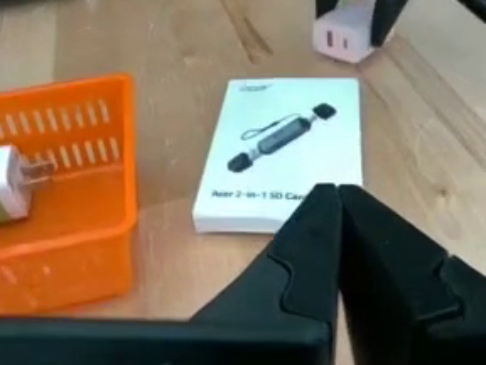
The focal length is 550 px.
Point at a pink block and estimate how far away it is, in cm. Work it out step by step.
Location: (338, 36)
Endpoints: (340, 6), (344, 62)
Size in the image = √((344 − 340)² + (62 − 6)²) = 56 px
Real size ≈ 4.0 cm
Depth = focal length × real size / size in the image = 550 × 4.0 / 56 = 39.3 cm
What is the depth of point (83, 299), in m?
0.246
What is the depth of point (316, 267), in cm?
7.1
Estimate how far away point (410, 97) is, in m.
0.361
